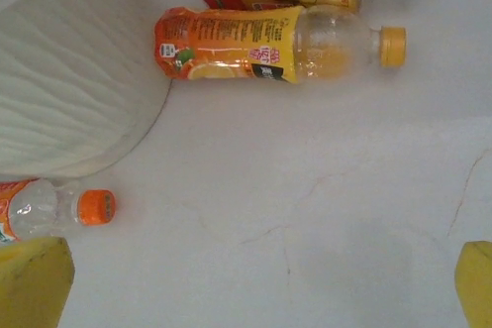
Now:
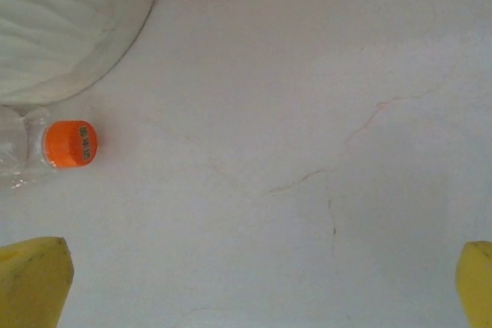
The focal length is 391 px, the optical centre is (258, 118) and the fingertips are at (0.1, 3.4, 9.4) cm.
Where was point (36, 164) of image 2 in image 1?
[70, 222]
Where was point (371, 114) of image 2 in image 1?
[313, 186]
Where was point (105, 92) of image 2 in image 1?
[123, 169]
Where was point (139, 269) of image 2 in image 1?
[140, 306]
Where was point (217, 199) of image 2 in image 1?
[203, 249]
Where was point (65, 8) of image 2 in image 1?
[109, 111]
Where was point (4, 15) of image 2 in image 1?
[73, 116]
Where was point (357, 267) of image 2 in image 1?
[305, 298]
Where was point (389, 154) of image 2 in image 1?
[326, 214]
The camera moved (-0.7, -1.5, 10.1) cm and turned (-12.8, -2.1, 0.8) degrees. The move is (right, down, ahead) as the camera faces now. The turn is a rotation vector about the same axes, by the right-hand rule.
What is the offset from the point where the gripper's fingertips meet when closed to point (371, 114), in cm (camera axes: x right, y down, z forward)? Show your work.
Same point in image 1: (313, 186)
Lens distortion: small
Corrected for the turn = (313, 186) rotated by (12.8, 2.1, -0.8) degrees = (327, 97)
Parallax in x = 327 - 371 = -44 px
Pixels from centre = 327 - 258 = 69 px
Depth = (focal length * move right - pixels from centre * move ahead) / parallax = (391 * (-0.7) - 69 * 10.1) / (-44) = (-273.7 - 696.9) / (-44) = -970.6 / (-44) = 22.1 cm
Right of the camera = (x - centre x) * depth / focal length = (371 - 258) * 22.1 / 391 = 6.4 cm
Down from the camera = (y - centre y) * depth / focal length = (114 - 118) * 22.1 / 391 = -0.2 cm
Offset = (right, down, depth) - fingertips = (6.4, -0.2, 22.1) - (0.1, 3.4, 9.4) = (6.3, -3.6, 12.7) cm
If I closed now, would that point be between the fingertips? no
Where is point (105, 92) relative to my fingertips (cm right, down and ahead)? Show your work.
Same point in image 1: (123, 169)
Lens distortion: small
Corrected for the turn = (123, 169) rotated by (12.8, 2.1, -0.8) degrees = (140, 83)
Parallax in x = 140 - 105 = 35 px
Pixels from centre = 140 - 258 = -118 px
Depth = (focal length * move right - pixels from centre * move ahead) / parallax = (391 * (-0.7) - (-118) * 10.1) / 35 = (-273.7 - (-1191.8)) / 35 = 918.1 / 35 = 26.2 cm
Right of the camera = (x - centre x) * depth / focal length = (105 - 258) * 26.2 / 391 = -10.3 cm
Down from the camera = (y - centre y) * depth / focal length = (92 - 118) * 26.2 / 391 = -1.7 cm
Offset = (right, down, depth) - fingertips = (-10.3, -1.7, 26.2) - (0.1, 3.4, 9.4) = (-10.4, -5.1, 16.8) cm
If I closed now, would that point be between the fingertips? no
